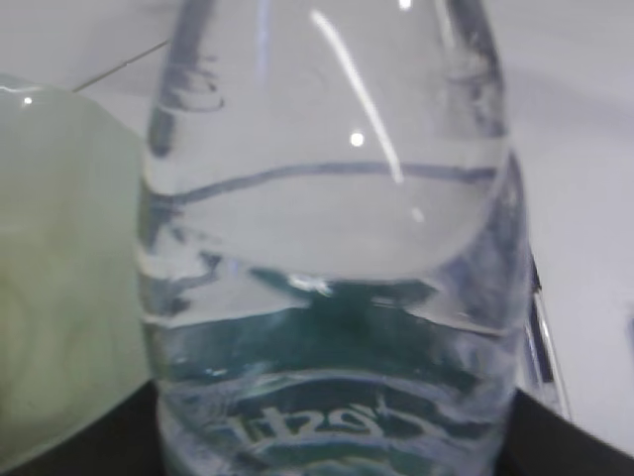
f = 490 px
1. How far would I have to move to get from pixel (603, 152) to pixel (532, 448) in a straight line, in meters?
approx. 0.281 m
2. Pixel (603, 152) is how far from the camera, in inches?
approx. 11.7 in
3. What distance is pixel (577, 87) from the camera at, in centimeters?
approx. 35.1 cm
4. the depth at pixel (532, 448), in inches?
approx. 2.6 in
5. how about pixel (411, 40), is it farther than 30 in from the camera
no
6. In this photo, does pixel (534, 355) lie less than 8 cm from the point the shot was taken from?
no
